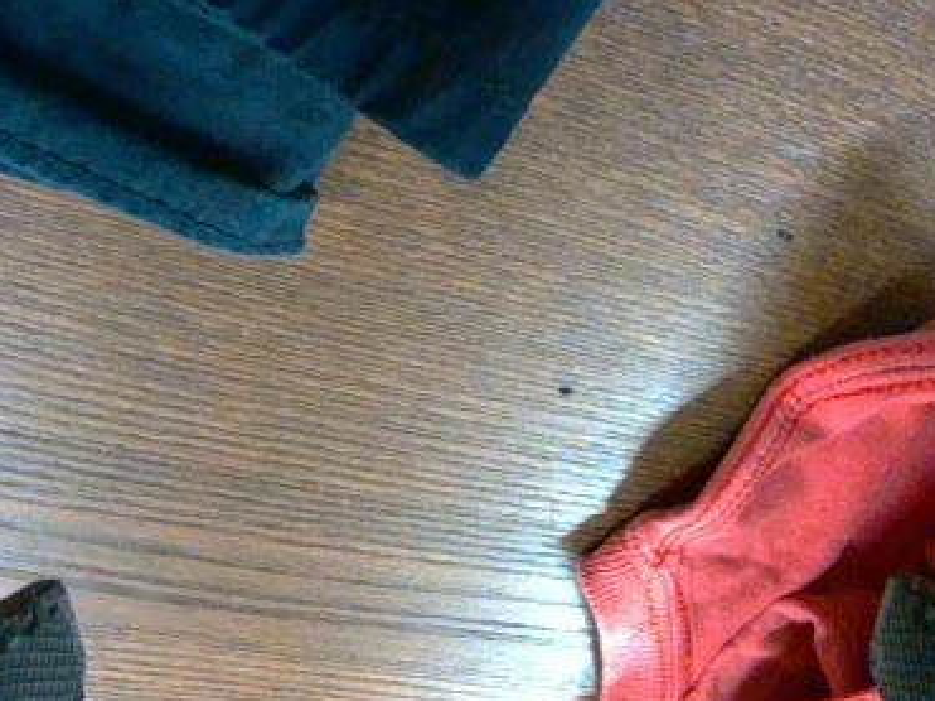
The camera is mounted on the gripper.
### Were the photo reflected across its horizontal midline, where would the navy garment at 132,36 end up, right or left?
A. right B. left
B

### Would the part of the navy garment at 132,36 survive a crop that discards the left half of the image?
A. no B. yes
A

